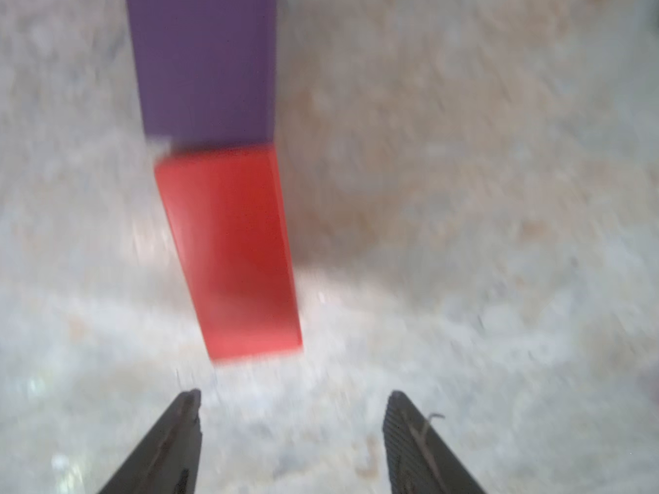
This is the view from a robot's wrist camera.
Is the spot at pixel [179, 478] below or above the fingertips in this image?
below
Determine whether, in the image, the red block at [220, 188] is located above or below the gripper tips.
above
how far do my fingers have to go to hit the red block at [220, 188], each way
left: 1.8 cm, up: 5.7 cm and forward: 1.1 cm
